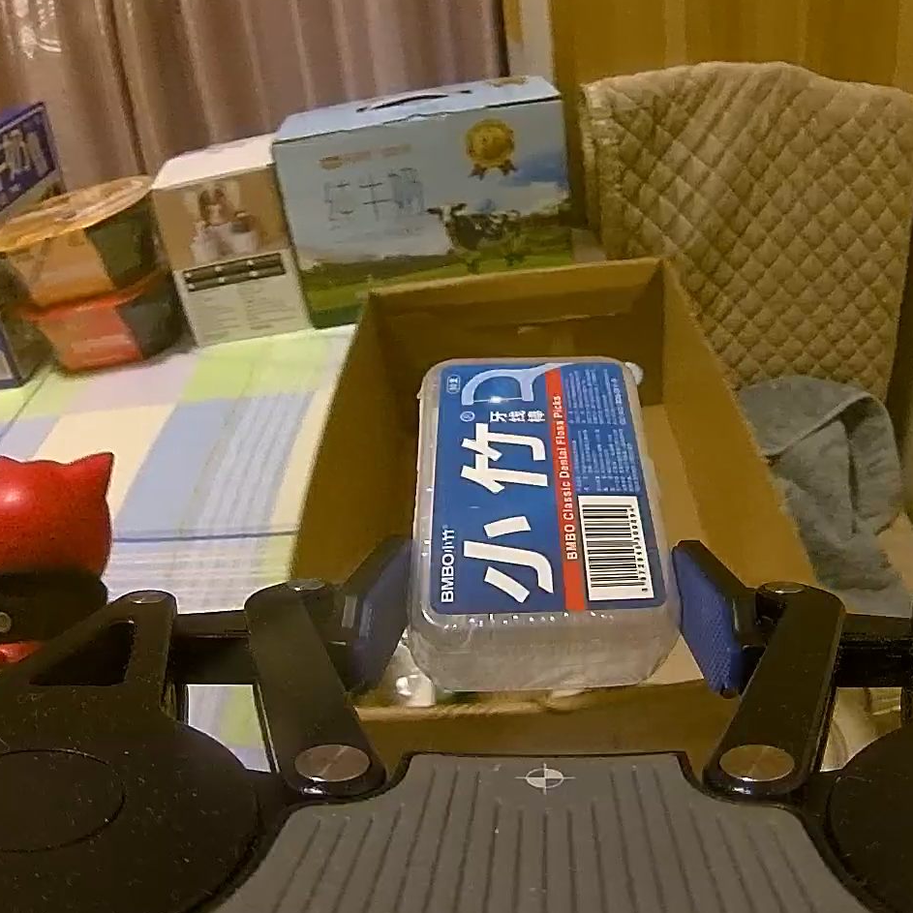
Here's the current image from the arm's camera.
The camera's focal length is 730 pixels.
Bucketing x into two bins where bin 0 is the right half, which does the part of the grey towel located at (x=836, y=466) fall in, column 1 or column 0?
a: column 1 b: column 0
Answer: b
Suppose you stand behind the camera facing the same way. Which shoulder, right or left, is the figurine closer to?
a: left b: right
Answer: a
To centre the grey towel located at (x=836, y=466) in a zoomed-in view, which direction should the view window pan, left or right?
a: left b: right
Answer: b
